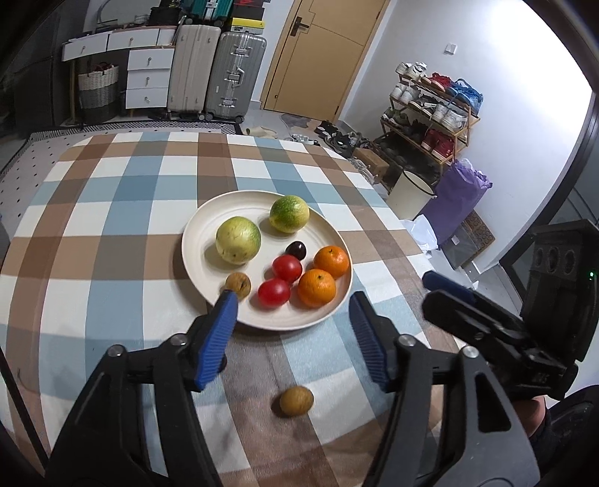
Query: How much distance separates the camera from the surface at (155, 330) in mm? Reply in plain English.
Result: Close to 171 mm.
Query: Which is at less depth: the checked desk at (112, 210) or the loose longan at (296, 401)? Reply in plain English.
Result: The loose longan is closer.
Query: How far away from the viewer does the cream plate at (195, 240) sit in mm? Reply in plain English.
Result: Around 243 mm.
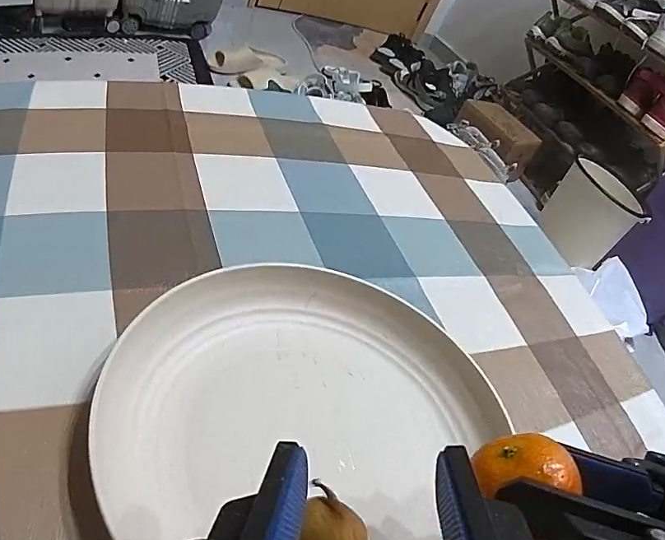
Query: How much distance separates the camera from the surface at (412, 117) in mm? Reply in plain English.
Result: Close to 552 mm.
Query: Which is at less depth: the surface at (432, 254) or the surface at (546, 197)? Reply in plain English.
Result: The surface at (432, 254) is closer.
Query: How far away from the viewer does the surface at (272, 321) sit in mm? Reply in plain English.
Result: Around 259 mm.
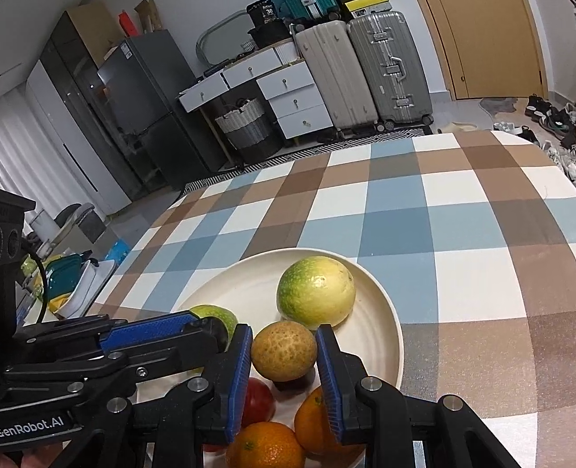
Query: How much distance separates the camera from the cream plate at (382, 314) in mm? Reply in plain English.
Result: Close to 156 mm.
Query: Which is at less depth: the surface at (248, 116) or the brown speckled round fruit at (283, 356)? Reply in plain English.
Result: The brown speckled round fruit at (283, 356) is closer.
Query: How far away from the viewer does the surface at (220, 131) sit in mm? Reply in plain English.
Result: Around 2097 mm.
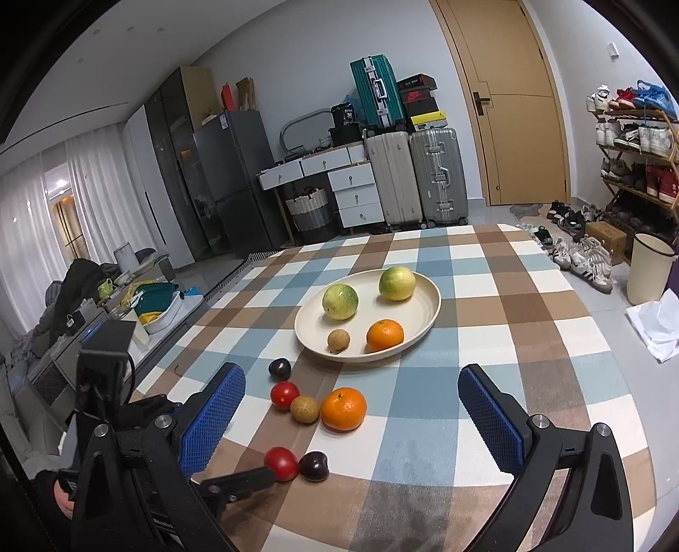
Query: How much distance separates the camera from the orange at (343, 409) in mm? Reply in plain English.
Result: Close to 207 mm.
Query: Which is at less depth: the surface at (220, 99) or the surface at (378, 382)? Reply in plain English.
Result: The surface at (378, 382) is closer.
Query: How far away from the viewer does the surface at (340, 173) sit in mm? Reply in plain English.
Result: Around 1866 mm.
